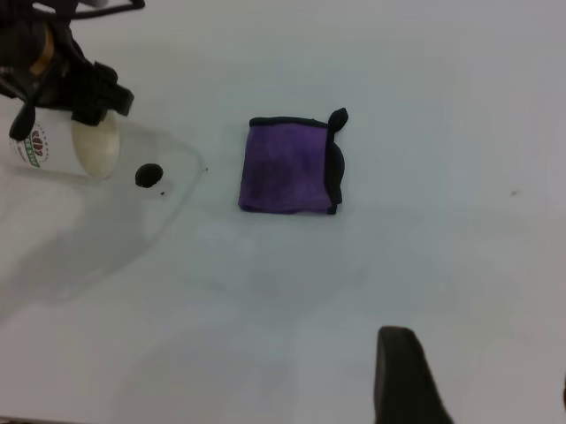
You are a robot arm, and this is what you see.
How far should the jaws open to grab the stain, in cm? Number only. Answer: 3.0
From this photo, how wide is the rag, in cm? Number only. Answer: 11.1
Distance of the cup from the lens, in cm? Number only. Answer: 57.3
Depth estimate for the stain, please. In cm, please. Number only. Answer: 61.0
